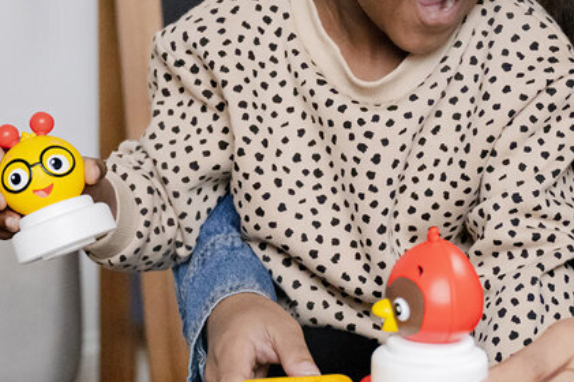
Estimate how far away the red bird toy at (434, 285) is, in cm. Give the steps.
Edges: (433, 227), (433, 343)
Real span: about 6.6 cm
Apparent span = 343 - 227 = 116 px
Focal length: about 1350 px
Distance from the camera = focal length * real span / apparent span = 1350 * 6.6 / 116 = 76.8 cm
